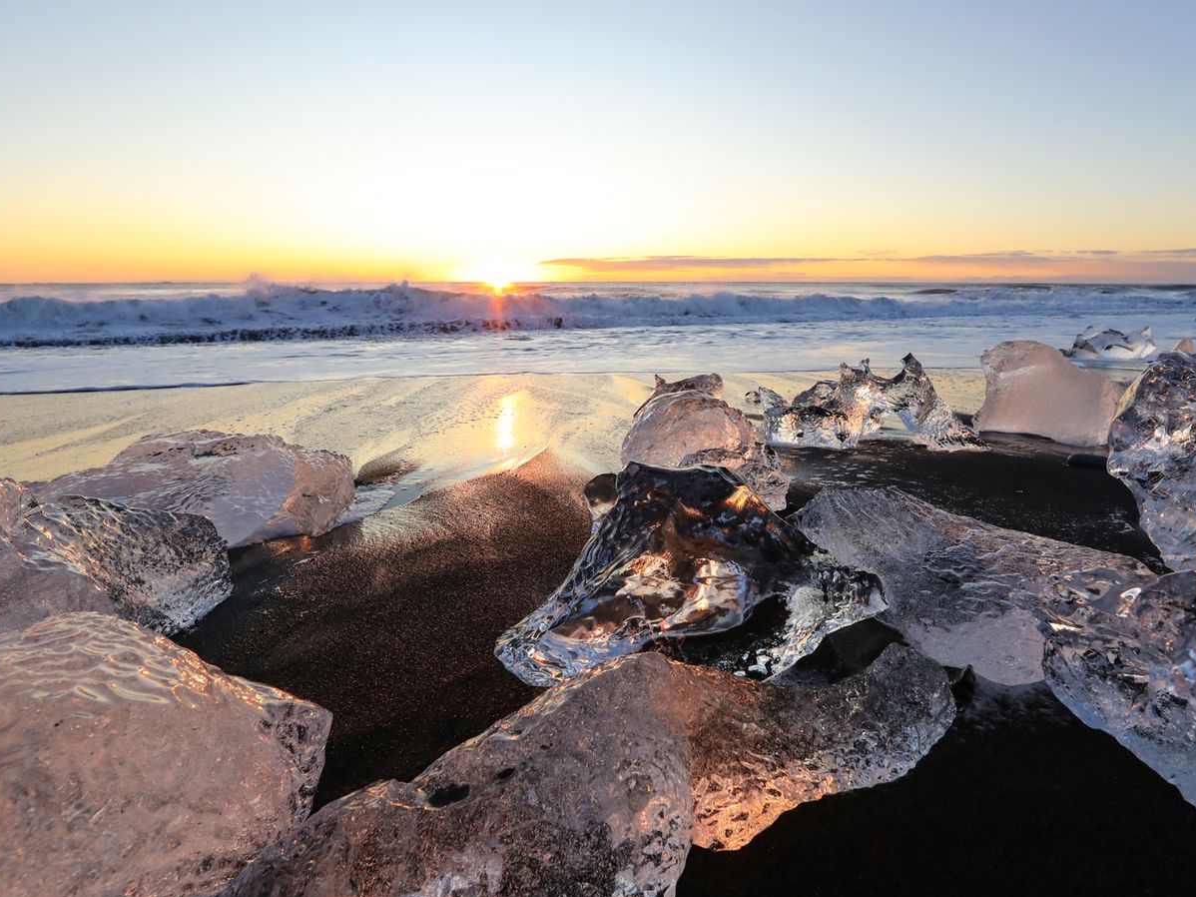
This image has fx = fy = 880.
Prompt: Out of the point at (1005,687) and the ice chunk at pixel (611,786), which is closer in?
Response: The ice chunk at pixel (611,786)

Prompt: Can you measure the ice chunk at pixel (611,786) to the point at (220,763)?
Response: 0.329 metres

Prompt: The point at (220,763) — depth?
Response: 0.736 metres

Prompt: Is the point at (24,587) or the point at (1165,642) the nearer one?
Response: The point at (1165,642)

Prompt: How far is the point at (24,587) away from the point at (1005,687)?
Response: 1.099 metres

